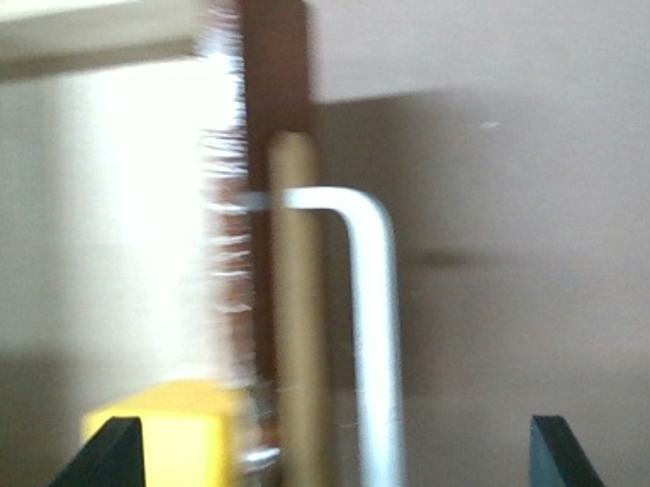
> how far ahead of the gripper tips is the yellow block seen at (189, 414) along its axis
Looking down the gripper's axis, the fingertips are behind the yellow block seen at (189, 414) by 1.9 in.
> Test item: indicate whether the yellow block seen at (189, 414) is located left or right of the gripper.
In this image, the yellow block seen at (189, 414) sits on the gripper's left.
